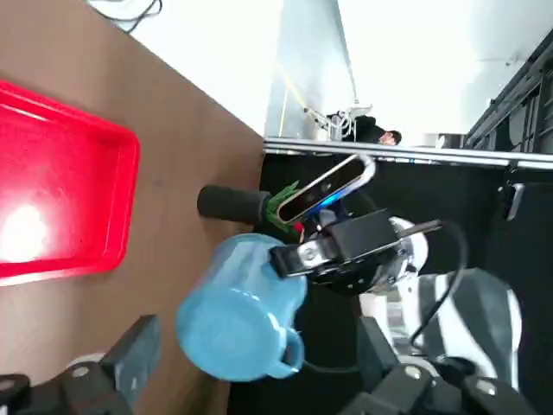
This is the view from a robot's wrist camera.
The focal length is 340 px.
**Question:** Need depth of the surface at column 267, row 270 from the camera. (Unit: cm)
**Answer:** Its depth is about 31.0 centimetres.

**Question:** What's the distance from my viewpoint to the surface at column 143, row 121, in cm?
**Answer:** 70.8 centimetres or so.

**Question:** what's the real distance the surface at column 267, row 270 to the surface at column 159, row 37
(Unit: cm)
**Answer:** approx 72.8 centimetres

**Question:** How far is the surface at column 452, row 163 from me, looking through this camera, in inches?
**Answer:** I'd estimate 44.0 inches.

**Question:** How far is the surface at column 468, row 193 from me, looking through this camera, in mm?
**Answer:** Close to 1108 millimetres.

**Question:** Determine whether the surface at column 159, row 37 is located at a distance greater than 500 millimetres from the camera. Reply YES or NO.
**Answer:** YES

